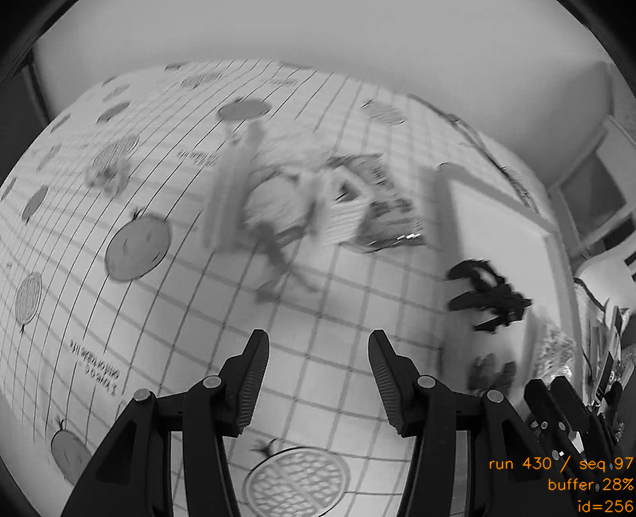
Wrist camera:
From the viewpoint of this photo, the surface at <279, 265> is 0.159 meters away.
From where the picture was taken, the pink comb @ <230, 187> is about 0.153 meters away.
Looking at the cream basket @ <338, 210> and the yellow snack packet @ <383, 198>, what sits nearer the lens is the cream basket.
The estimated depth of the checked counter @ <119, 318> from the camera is 0.138 meters.
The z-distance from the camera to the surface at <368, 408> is 0.141 meters.
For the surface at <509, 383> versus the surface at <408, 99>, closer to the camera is the surface at <509, 383>.
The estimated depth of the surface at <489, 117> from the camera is 0.334 meters.
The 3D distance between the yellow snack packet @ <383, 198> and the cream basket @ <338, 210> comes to 0.056 meters.
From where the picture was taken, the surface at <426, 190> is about 0.231 meters away.
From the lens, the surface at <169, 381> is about 0.129 meters away.
